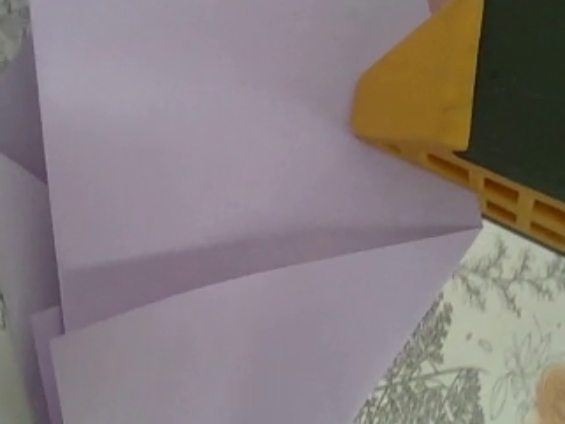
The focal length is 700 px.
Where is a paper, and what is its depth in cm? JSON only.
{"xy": [250, 263], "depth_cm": 15.7}
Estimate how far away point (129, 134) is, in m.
0.159
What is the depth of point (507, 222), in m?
0.162
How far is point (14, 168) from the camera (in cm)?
16.8
